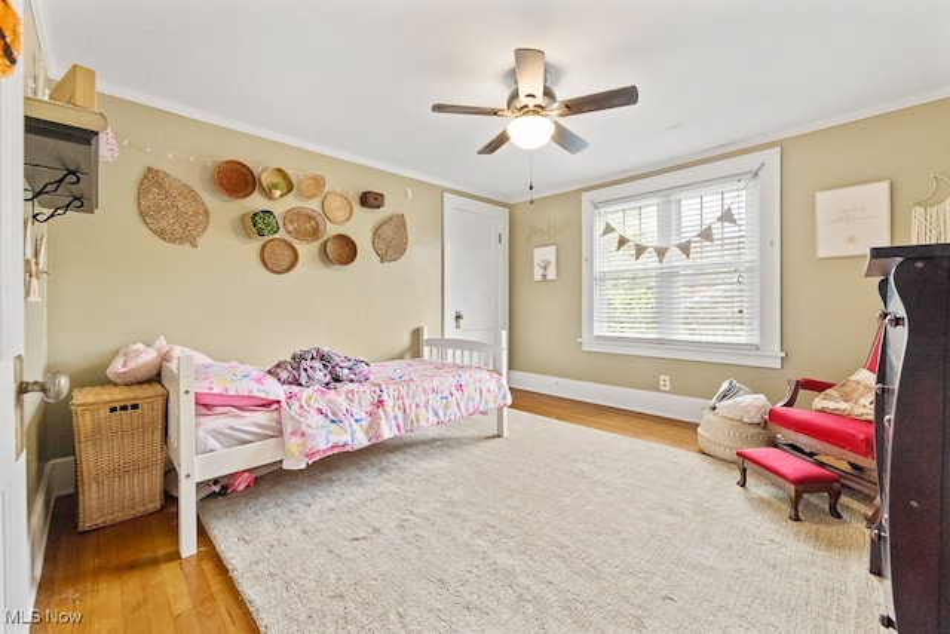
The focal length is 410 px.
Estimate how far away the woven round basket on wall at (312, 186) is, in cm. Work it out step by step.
Opposite edges: (296, 186), (325, 186)
Physical size ~ 24.2 cm
Size in pixels = 325 - 296 = 29 px
Depth = focal length * physical size / size in pixels = 410 * 24.2 / 29 = 342.1 cm
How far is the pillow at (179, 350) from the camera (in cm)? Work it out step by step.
Opposite edges: (155, 339), (209, 363)
Physical size ~ 34.5 cm
Size in pixels = sqrt((209 - 155)**2 + (363 - 339)**2) = 59 px
Depth = focal length * physical size / size in pixels = 410 * 34.5 / 59 = 239.7 cm
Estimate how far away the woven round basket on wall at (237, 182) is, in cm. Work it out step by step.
Opposite edges: (212, 179), (256, 179)
Physical size ~ 32.0 cm
Size in pixels = 256 - 212 = 44 px
Depth = focal length * physical size / size in pixels = 410 * 32.0 / 44 = 298.2 cm
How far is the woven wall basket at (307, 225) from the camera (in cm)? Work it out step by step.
Opposite edges: (282, 224), (326, 224)
Physical size ~ 36.2 cm
Size in pixels = 326 - 282 = 44 px
Depth = focal length * physical size / size in pixels = 410 * 36.2 / 44 = 337.3 cm
